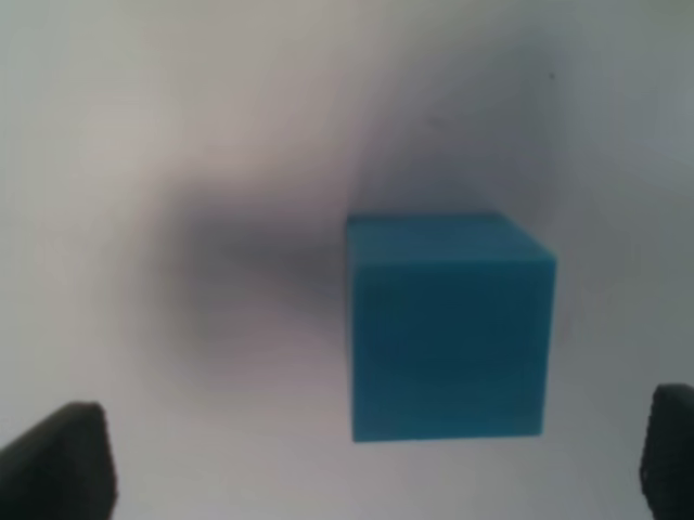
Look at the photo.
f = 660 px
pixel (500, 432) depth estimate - 13.7 centimeters
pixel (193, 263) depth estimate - 16.1 centimeters
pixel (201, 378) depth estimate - 16.9 centimeters
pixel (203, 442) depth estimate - 17.3 centimeters
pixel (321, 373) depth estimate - 17.0 centimeters
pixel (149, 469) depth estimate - 17.4 centimeters
